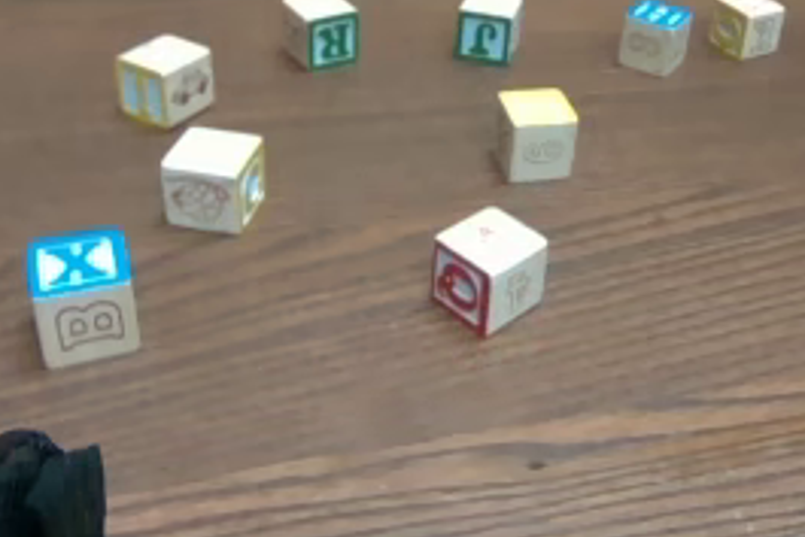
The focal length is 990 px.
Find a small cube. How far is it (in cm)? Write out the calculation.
Location: (493, 256)
Endpoints: (445, 231), (534, 305)
Apparent span = √((534 - 445)² + (305 - 231)²) = 116 px
Physical span ≈ 4.3 cm
Distance from the camera = focal length · physical span / apparent span = 990 · 4.3 / 116 = 36.7 cm
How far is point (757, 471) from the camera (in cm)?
31.8
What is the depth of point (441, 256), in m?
0.357
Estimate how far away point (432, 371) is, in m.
0.339
